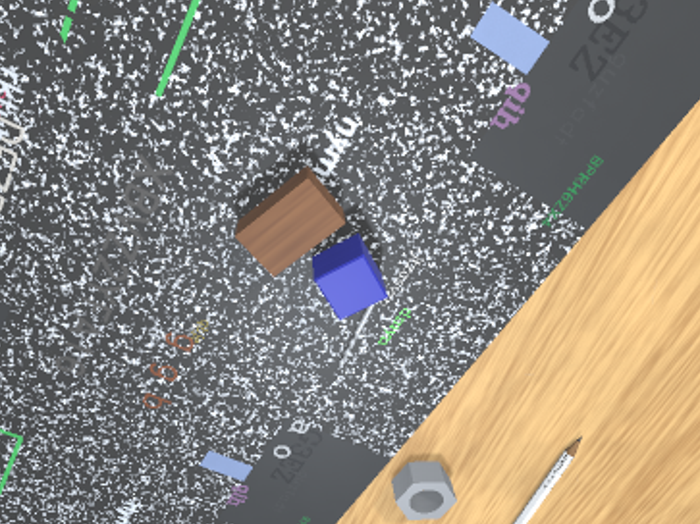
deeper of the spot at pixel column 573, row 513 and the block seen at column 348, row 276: The spot at pixel column 573, row 513
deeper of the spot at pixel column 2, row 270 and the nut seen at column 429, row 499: The nut seen at column 429, row 499
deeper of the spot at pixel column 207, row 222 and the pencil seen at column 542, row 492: The pencil seen at column 542, row 492
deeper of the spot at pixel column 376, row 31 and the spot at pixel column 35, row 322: The spot at pixel column 35, row 322
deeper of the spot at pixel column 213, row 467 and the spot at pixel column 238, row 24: The spot at pixel column 213, row 467
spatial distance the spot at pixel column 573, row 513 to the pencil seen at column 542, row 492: 4.8 centimetres
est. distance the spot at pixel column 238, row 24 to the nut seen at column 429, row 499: 33.9 centimetres
